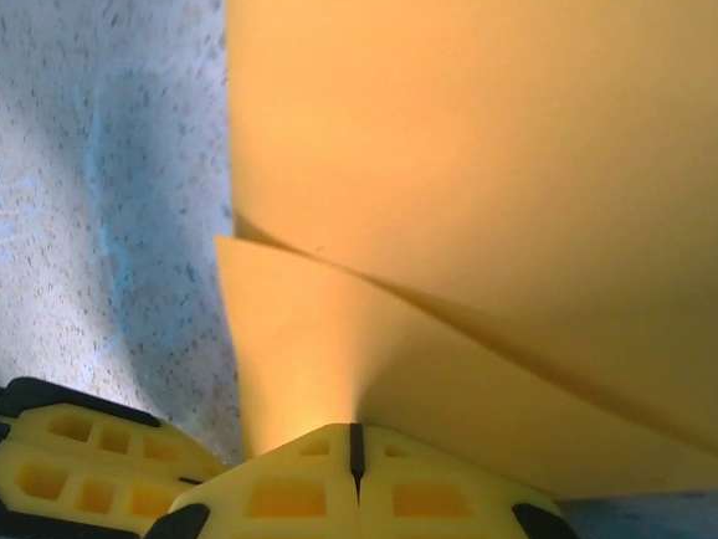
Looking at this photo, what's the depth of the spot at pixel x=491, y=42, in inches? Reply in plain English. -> Seen from the camera, the spot at pixel x=491, y=42 lies at a depth of 2.4 in.
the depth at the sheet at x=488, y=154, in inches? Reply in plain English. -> Measured from the camera, the sheet at x=488, y=154 is 2.5 in away.
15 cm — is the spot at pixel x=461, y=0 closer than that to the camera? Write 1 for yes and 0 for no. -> 1
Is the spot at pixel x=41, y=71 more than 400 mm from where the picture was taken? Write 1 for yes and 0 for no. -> 0
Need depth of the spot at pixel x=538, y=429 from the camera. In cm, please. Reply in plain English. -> The distance from the camera to the spot at pixel x=538, y=429 is 6.7 cm.
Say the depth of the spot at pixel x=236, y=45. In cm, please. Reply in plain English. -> The spot at pixel x=236, y=45 is at a depth of 9.3 cm.
